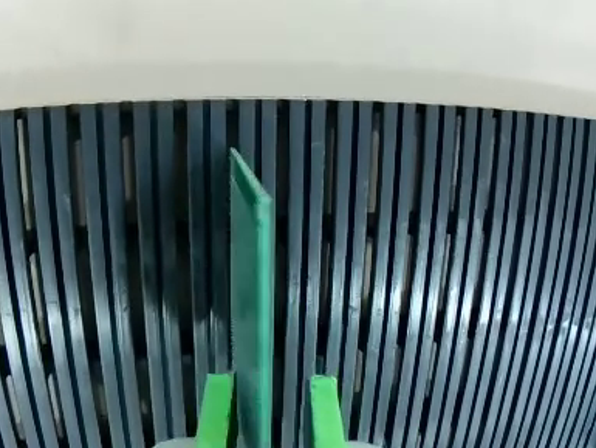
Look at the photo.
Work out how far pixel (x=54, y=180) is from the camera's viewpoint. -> The camera is 6.2 in from pixel (x=54, y=180).
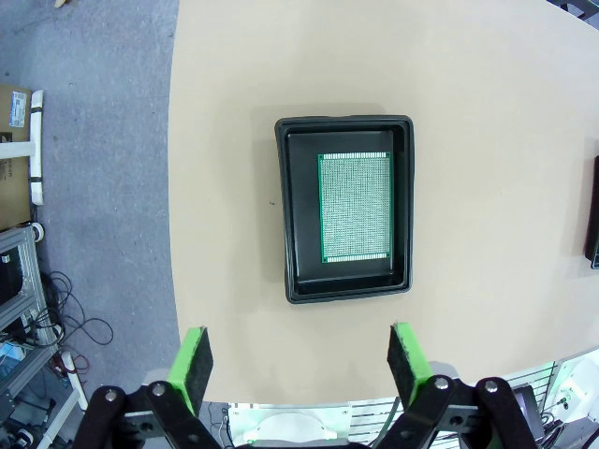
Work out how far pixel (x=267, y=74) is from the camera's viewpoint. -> The camera is 12.7 in from pixel (x=267, y=74).
